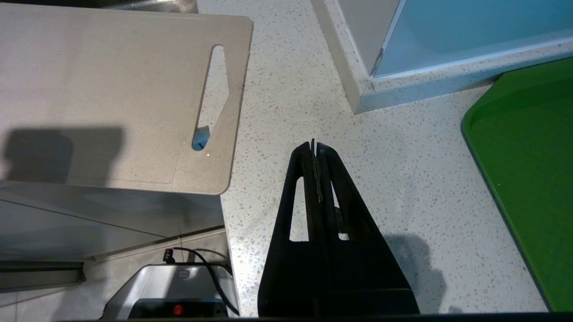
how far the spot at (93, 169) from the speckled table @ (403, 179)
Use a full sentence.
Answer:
The actual distance between the spot at (93, 169) and the speckled table @ (403, 179) is close to 0.334 m.
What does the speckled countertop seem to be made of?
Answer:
It seems to be made of stone or a stone-like material.
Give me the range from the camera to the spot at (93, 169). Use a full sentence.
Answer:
The camera depth at the spot at (93, 169) is 0.314 m.
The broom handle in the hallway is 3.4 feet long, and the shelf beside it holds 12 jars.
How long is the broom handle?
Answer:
3.4 feet
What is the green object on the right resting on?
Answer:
The speckled countertop
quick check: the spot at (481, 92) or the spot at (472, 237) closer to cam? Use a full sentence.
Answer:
Of the spot at (481, 92) and the spot at (472, 237), the one in front from the camera's view is the spot at (472, 237).
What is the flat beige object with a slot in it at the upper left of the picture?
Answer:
A cutting board
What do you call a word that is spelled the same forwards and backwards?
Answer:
A palindrome
